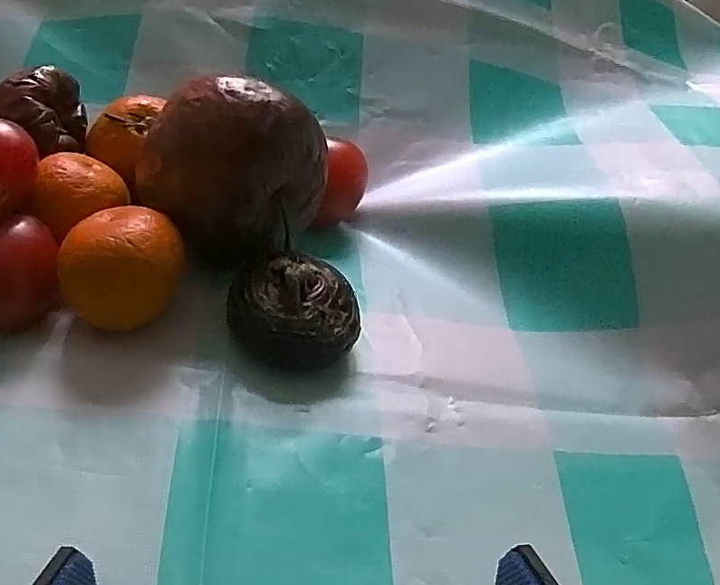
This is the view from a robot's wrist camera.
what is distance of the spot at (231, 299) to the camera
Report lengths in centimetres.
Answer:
around 16.5 centimeters
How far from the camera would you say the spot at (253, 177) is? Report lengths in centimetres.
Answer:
around 16.8 centimeters
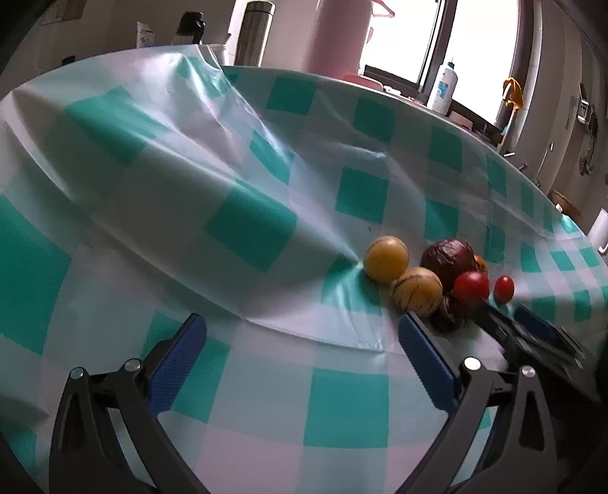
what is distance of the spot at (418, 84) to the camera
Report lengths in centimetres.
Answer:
around 74.8 centimeters
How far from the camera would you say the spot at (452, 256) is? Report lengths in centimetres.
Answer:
around 20.1 centimeters
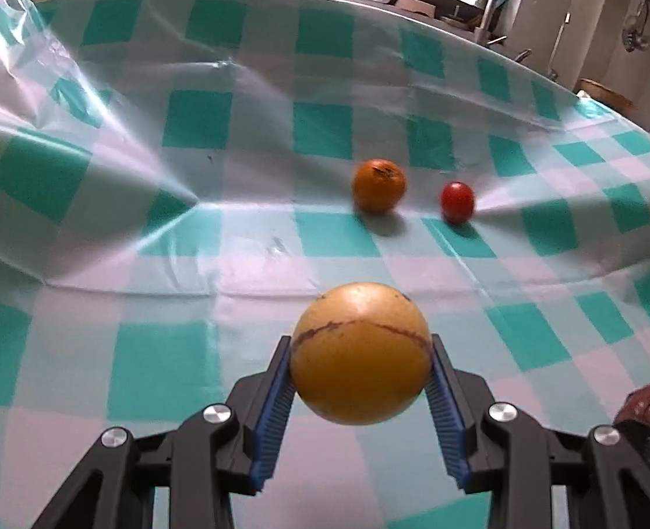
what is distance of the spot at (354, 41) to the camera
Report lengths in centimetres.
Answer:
around 31.5 centimeters
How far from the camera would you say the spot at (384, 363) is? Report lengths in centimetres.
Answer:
around 8.7 centimeters
